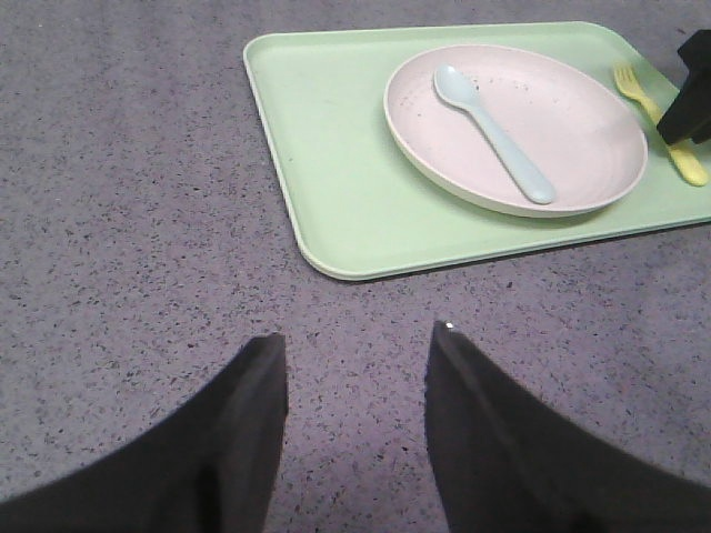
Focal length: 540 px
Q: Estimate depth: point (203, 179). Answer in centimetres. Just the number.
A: 37.1
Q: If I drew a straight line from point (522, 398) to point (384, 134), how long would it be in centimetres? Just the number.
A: 35.1
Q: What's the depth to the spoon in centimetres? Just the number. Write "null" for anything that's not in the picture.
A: 41.9
